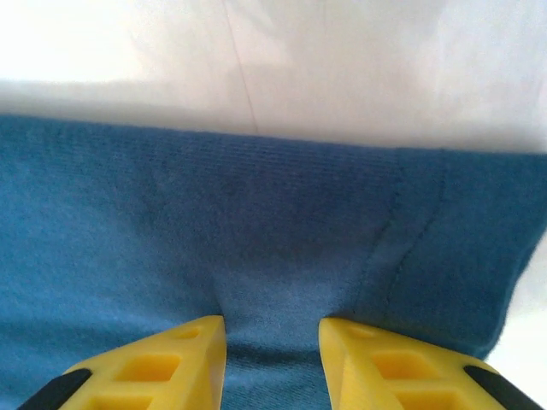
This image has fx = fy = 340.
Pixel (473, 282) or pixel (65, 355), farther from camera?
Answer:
pixel (65, 355)
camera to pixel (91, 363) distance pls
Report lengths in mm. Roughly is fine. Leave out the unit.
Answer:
66
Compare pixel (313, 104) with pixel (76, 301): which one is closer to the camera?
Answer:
pixel (313, 104)
